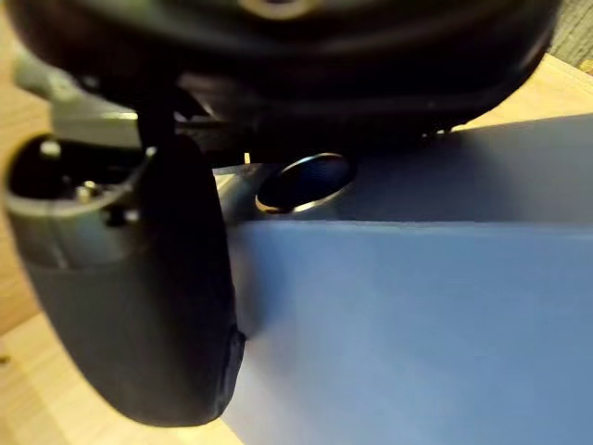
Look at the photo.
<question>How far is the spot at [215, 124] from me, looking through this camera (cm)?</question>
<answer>6.3 cm</answer>
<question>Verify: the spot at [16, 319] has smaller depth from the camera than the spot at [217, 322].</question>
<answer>Nope</answer>
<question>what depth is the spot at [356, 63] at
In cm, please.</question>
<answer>4.6 cm</answer>
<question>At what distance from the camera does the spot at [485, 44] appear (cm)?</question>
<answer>4.6 cm</answer>
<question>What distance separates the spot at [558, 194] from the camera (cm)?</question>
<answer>5.5 cm</answer>
